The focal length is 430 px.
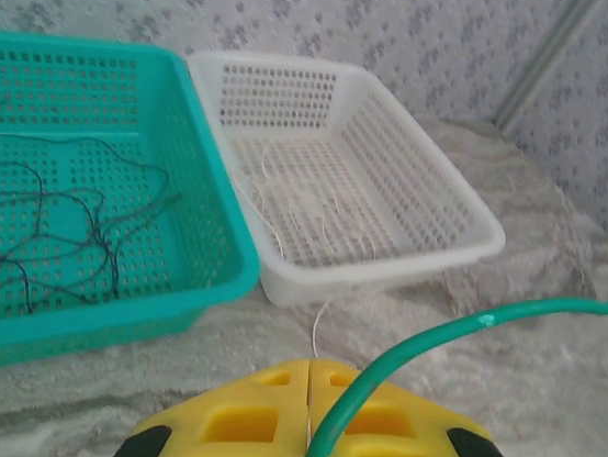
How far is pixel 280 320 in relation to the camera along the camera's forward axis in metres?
0.414

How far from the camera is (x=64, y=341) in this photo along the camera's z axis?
0.302 m

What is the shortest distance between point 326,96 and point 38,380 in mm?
481

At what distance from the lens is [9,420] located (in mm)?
296

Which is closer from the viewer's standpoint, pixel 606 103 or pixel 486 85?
pixel 606 103

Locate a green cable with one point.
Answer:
(428, 340)

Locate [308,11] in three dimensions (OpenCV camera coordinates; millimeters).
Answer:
(7, -297, 583)

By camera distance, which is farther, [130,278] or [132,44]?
[132,44]

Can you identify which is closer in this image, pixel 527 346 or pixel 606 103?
pixel 527 346

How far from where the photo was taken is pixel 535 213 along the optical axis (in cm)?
67.9

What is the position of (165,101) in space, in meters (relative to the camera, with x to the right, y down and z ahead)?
(-0.159, -0.145, 0.489)

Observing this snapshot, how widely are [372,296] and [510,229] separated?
290 mm

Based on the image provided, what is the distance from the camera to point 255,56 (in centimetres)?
54.3

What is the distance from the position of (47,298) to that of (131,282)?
0.067 metres

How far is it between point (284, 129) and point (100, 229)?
0.968ft

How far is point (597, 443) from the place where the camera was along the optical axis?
419mm

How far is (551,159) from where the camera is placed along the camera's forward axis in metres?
0.840

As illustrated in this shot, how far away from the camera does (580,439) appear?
1.366ft
